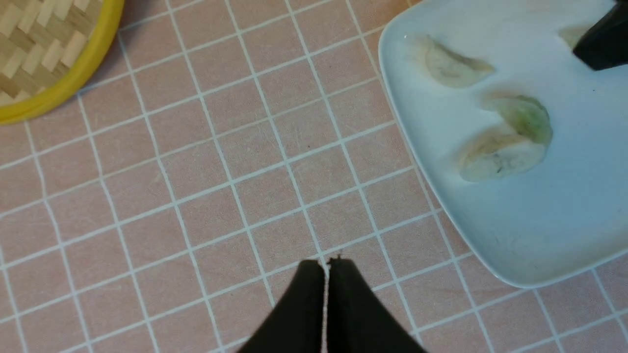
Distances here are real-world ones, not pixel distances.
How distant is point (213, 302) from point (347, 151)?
159 mm

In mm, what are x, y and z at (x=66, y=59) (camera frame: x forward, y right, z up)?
(355, -199, 98)

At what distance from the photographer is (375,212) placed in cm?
34.9

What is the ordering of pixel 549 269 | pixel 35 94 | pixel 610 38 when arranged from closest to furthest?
pixel 610 38
pixel 549 269
pixel 35 94

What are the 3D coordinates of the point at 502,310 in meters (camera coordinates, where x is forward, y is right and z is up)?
(0.336, 0.141, -0.097)

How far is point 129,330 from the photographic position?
13.49 inches

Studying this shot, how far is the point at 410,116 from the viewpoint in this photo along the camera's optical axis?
0.347 meters

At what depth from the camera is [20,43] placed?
1.201ft

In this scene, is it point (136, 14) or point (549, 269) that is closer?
point (549, 269)

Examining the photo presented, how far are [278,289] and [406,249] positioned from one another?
104 mm

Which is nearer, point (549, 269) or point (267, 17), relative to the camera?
point (549, 269)

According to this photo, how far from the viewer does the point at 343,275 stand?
103 mm

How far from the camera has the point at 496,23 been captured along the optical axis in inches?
14.25

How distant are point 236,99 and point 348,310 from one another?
303mm

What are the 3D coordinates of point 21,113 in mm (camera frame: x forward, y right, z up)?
(357, -237, 55)

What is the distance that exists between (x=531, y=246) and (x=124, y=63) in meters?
0.357

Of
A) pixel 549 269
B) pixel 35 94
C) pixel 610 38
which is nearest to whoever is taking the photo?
pixel 610 38

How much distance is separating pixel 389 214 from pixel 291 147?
3.74 inches

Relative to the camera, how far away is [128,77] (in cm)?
37.1

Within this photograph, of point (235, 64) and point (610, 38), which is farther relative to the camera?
point (235, 64)

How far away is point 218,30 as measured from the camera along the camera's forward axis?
375 mm

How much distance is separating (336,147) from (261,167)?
63 millimetres

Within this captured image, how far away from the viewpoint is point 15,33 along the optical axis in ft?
1.204
